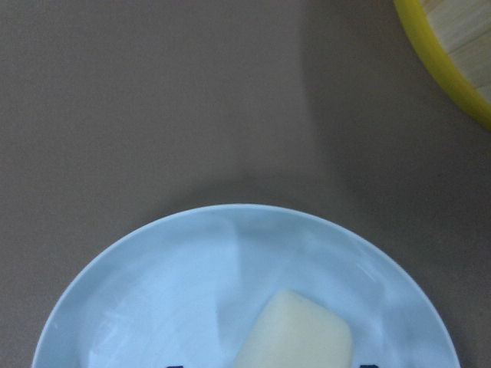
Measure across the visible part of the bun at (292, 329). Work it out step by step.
Physical size ≈ 3.9 cm
Edge pixels: (253, 329), (349, 329)
Size in pixels = 349 - 253 = 96 px
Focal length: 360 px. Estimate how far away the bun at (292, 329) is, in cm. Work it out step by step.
Distance = focal length * physical size / size in pixels = 360 * 3.9 / 96 = 14.6 cm
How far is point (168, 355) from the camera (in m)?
0.166
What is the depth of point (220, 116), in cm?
16.3
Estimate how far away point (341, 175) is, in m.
0.162
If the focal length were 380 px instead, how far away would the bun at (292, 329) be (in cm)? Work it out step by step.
Distance = focal length * physical size / size in pixels = 380 * 3.9 / 96 = 15.4 cm
